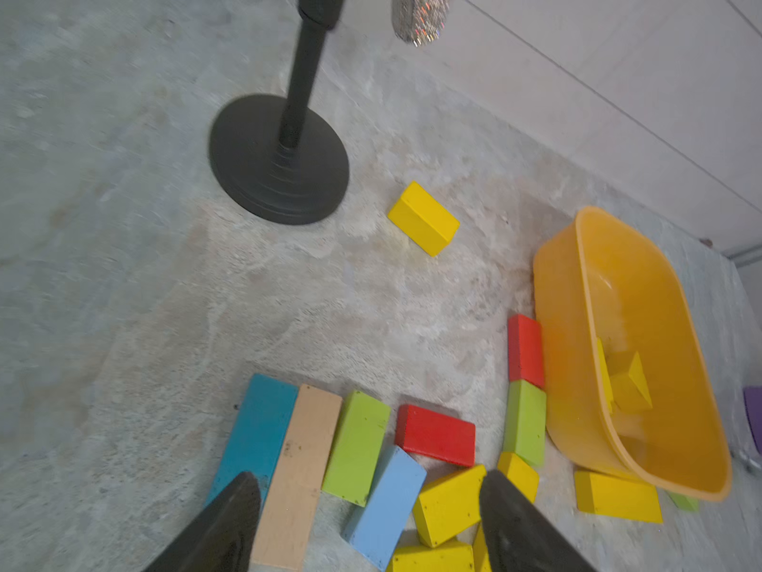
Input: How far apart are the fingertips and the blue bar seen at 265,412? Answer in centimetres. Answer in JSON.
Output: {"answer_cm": 10.7}
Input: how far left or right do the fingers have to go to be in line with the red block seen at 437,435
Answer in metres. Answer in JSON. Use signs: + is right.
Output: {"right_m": 0.045}
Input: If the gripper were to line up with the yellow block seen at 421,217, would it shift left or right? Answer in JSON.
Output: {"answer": "right"}
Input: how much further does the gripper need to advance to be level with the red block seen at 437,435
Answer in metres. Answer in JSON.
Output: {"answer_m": 0.094}
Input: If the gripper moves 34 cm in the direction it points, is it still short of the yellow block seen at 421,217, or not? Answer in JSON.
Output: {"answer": false}
